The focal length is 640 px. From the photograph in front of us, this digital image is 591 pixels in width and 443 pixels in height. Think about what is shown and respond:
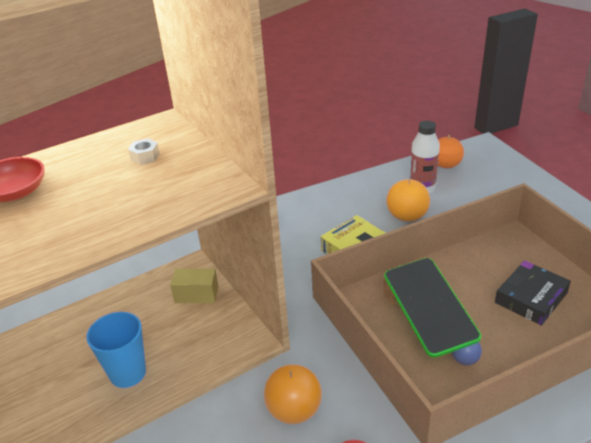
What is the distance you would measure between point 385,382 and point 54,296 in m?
0.545

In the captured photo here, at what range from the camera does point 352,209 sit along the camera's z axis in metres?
1.157

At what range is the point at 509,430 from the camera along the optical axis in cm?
77.7

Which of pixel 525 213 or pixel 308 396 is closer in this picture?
pixel 308 396

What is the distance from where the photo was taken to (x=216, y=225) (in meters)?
0.949

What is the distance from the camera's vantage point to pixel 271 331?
913mm

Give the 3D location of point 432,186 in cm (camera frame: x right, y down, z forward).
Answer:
(25.4, -6.4, 117.7)

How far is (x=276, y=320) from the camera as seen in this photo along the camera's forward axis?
0.874 m

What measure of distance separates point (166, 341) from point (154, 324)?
1.61 inches

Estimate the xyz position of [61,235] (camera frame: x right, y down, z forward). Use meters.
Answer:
(-0.253, 0.015, 0.689)

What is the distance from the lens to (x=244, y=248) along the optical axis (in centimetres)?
87.8

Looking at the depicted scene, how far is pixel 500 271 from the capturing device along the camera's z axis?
99.8 cm

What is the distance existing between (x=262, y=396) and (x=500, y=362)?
323mm

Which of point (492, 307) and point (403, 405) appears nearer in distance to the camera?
point (403, 405)

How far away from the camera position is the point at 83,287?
1.029m

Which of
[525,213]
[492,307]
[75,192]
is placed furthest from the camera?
[525,213]

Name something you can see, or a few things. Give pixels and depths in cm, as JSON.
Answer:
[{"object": "bottle", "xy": [425, 156], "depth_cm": 113.2}, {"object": "phone", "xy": [431, 307], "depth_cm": 87.5}, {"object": "block", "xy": [194, 285], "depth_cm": 94.8}, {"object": "bowl", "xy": [8, 179], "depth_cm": 77.8}]

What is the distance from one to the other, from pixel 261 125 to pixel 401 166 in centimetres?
63.2
